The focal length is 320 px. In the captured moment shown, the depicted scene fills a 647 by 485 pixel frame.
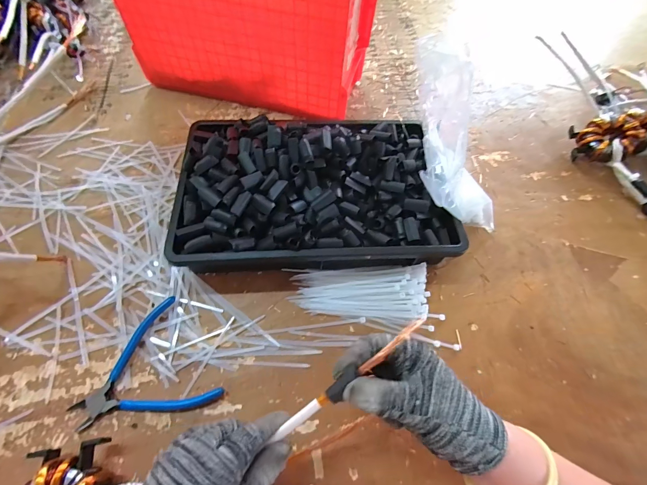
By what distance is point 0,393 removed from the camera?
13.58 inches

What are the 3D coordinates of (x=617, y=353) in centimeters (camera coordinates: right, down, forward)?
(36.8, 13.9, 39.9)

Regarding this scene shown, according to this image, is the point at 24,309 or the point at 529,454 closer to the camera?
the point at 529,454

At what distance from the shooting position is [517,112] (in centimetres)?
63.9

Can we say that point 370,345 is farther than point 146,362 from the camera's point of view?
No

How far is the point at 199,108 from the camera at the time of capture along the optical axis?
60.0cm

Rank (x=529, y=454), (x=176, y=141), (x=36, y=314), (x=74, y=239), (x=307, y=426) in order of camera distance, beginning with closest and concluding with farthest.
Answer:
(x=529, y=454)
(x=307, y=426)
(x=36, y=314)
(x=74, y=239)
(x=176, y=141)

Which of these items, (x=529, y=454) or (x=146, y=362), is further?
(x=146, y=362)

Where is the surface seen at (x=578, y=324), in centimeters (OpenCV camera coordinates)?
(33.1, 10.7, 41.4)

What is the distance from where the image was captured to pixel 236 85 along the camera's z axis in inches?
22.74

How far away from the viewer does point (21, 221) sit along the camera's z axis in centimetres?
44.8

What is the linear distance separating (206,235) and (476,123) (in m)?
0.536

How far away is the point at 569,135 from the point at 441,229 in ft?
1.214

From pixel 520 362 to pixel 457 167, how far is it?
248 mm

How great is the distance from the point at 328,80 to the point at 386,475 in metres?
0.541

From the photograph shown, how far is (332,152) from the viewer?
1.448 feet

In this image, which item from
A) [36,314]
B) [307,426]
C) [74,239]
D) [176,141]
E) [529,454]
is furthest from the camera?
[176,141]

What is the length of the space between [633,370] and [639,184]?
29.6 cm

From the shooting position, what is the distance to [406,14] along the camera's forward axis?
0.818m

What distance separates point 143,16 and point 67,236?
361 mm

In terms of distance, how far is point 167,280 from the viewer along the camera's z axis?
1.362 feet

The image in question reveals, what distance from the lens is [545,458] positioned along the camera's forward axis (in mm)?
244

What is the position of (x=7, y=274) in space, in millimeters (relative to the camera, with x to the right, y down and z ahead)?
(-404, 41, 407)
